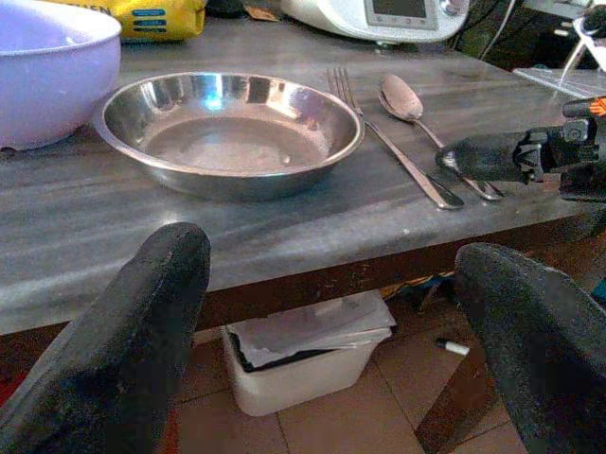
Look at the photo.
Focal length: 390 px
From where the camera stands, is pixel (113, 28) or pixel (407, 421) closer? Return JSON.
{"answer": "pixel (113, 28)"}
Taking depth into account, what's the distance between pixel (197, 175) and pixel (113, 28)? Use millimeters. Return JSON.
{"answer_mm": 146}
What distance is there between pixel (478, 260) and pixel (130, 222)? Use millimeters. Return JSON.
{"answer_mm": 165}
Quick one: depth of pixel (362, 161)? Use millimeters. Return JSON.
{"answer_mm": 271}
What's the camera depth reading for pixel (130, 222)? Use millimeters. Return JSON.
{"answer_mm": 194}
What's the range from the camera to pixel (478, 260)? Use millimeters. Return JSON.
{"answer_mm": 93}
